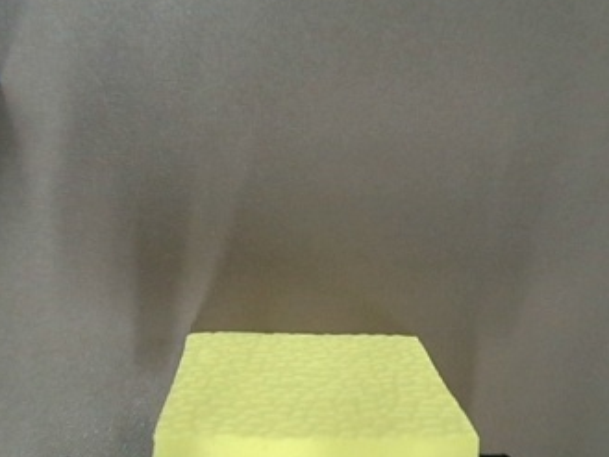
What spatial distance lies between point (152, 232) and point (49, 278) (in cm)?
2.9

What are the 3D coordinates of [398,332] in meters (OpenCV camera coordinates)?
(0.025, 0.028, 0.191)

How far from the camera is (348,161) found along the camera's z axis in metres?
0.182

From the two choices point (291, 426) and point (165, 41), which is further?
point (165, 41)

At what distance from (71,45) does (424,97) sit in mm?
88

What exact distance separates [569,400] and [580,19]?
0.102 metres

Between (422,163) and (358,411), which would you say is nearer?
(358,411)

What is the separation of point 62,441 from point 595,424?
0.146 m

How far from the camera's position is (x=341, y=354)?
175 millimetres

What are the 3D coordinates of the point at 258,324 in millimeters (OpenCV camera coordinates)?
(-12, 25, 189)

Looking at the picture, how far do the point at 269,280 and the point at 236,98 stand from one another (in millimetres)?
47

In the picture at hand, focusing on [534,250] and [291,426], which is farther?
[534,250]

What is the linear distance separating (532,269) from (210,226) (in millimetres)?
86

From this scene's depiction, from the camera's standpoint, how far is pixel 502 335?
0.632ft

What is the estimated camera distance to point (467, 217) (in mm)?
186

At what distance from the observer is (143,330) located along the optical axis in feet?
0.615

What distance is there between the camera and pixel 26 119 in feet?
0.577

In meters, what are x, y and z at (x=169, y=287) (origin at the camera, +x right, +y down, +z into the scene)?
(-0.035, 0.015, 0.186)

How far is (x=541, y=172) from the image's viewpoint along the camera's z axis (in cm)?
18.5

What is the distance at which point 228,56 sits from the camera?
17.6 centimetres

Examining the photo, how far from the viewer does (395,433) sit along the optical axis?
0.433 feet
